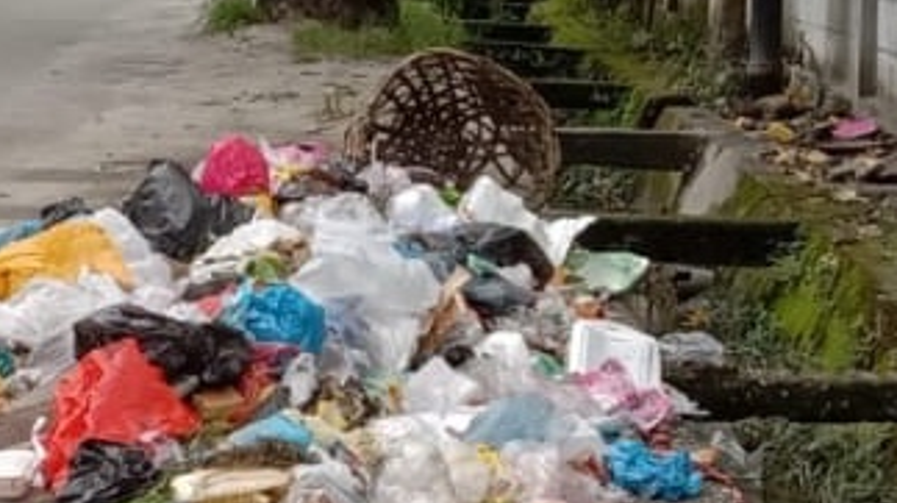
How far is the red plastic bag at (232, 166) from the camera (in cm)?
843.8
